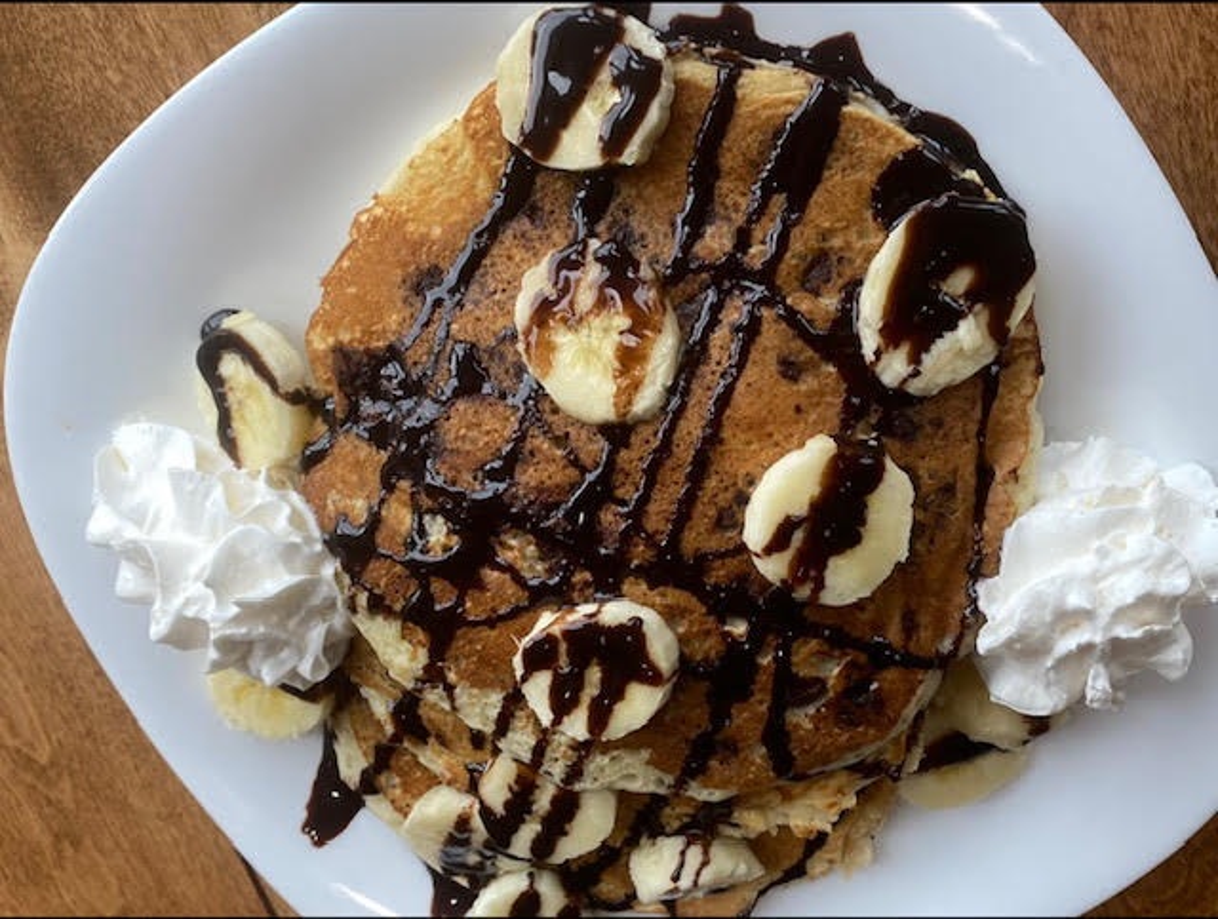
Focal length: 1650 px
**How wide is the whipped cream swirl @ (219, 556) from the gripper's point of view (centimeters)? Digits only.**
4.3

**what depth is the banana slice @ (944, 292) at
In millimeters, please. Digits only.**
315

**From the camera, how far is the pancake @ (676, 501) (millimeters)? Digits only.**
325

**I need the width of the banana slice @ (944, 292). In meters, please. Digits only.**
0.030

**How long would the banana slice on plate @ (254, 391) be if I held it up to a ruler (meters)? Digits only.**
0.034

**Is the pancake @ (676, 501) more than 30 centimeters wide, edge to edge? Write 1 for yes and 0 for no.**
0

